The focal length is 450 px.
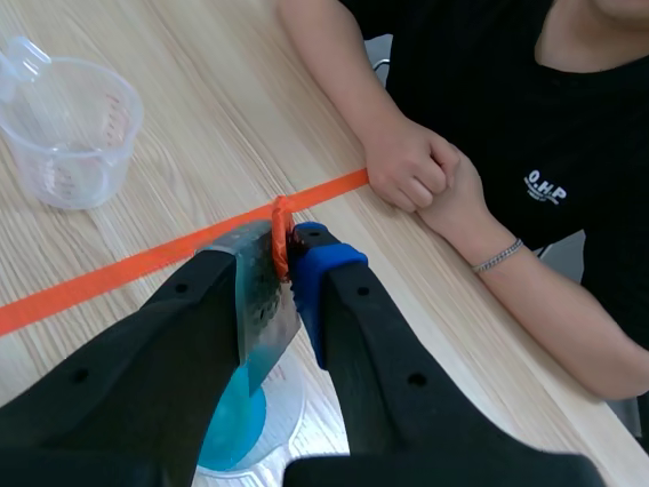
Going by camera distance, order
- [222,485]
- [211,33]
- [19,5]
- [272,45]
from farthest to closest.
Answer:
1. [272,45]
2. [211,33]
3. [19,5]
4. [222,485]

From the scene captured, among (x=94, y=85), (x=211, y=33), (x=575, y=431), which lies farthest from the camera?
(x=211, y=33)

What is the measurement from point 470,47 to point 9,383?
54.1cm

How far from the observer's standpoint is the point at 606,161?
1.559ft

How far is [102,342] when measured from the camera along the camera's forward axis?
72 millimetres

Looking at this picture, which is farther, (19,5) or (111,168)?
(19,5)

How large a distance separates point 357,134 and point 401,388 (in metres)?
0.515

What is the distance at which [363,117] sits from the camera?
53.5 centimetres

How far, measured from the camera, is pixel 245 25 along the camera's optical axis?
0.572 m

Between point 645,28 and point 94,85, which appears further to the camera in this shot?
point 645,28

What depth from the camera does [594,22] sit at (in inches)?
16.87

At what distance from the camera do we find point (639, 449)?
51.7cm

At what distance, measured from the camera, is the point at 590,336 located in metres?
0.486

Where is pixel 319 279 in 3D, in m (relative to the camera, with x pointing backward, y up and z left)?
(-0.102, -0.008, 0.001)

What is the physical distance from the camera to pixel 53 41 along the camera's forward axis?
431 mm

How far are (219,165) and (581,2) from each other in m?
0.397

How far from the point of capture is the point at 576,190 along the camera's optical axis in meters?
0.509

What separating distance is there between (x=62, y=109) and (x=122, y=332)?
354 millimetres

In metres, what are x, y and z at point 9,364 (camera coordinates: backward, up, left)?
(-0.295, -0.079, 0.207)

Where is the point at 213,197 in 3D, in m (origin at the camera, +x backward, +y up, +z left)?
(-0.428, 0.044, 0.106)

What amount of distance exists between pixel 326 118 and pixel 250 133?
11.3 centimetres

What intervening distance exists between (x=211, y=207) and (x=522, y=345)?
37.8 cm

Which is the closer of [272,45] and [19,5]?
[19,5]
